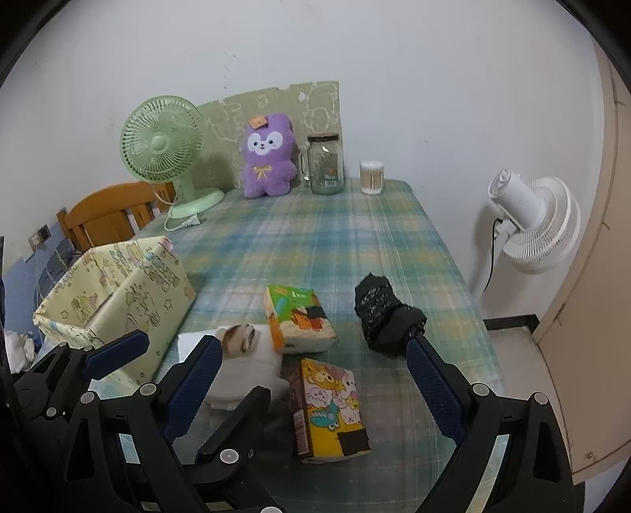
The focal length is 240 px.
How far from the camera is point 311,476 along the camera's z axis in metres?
0.133

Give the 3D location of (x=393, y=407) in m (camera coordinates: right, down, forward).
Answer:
(0.067, 0.114, 0.173)

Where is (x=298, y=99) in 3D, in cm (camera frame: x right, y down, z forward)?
(-3.9, -44.5, 51.5)

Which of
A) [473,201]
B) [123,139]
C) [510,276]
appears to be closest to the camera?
[123,139]

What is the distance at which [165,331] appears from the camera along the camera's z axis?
23.3 centimetres

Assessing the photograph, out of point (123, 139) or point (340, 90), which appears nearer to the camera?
point (123, 139)

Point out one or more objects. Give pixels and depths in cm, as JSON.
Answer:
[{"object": "yellow cartoon pack", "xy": [329, 410], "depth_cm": 14.3}, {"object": "tissue pack", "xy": [298, 318], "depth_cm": 22.0}, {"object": "black cloth", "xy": [385, 312], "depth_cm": 21.6}]

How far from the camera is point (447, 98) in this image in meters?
0.448

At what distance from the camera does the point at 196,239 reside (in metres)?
0.447

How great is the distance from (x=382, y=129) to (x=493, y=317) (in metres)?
0.985

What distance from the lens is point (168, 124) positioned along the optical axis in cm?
39.7

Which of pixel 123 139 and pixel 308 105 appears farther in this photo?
pixel 308 105

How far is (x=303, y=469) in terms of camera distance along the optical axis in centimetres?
13.9

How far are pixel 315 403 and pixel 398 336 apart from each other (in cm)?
9.2

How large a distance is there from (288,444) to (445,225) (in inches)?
29.45

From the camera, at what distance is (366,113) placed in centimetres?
52.0

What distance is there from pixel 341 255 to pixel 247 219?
241 mm

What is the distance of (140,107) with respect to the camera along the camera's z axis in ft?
1.122
